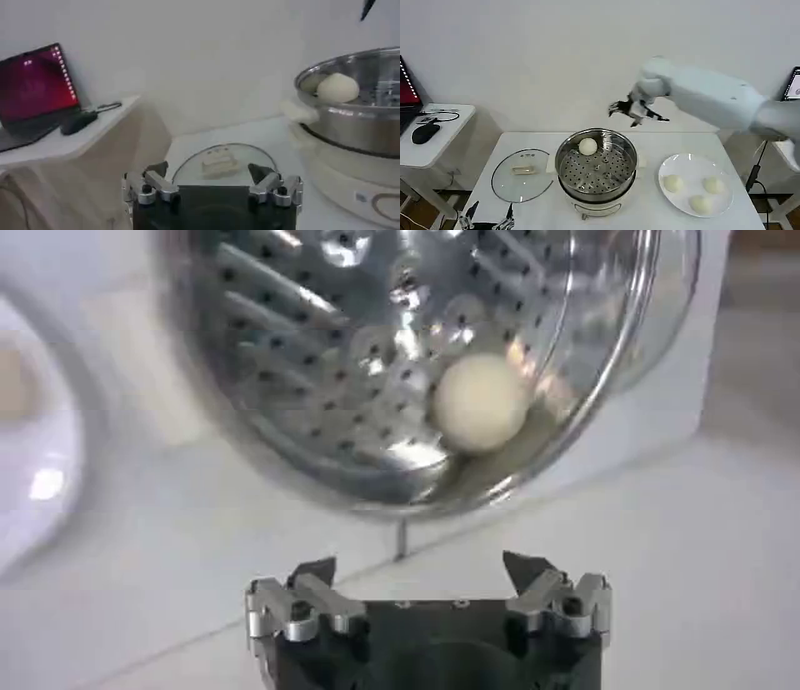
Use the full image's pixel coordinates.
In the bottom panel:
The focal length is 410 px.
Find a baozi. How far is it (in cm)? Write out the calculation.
Pixel: (481, 401)
Edges: (467, 357), (492, 449)
Size in the image = sqrt((492 - 467)^2 + (449 - 357)^2) = 95 px
Actual size: about 7.2 cm
Depth = focal length * actual size / size in the image = 410 * 7.2 / 95 = 31.1 cm
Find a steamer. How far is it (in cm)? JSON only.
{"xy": [313, 405], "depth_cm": 29.1}
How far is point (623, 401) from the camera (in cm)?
60.8
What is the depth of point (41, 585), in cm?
39.4
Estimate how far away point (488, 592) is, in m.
0.492
